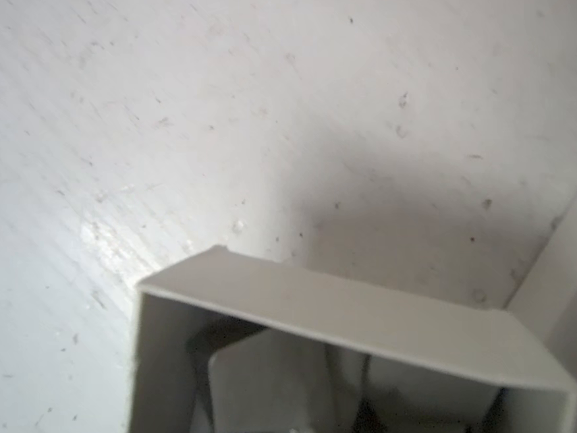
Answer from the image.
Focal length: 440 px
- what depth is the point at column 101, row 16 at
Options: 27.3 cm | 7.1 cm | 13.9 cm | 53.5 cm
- 13.9 cm
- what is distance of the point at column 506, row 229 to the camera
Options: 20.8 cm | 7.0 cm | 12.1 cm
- 12.1 cm
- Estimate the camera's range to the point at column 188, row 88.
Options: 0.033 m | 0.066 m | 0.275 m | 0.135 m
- 0.135 m
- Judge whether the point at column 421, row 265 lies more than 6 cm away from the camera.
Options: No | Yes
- Yes
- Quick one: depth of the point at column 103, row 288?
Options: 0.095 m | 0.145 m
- 0.145 m
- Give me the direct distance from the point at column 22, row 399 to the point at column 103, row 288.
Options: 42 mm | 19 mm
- 42 mm
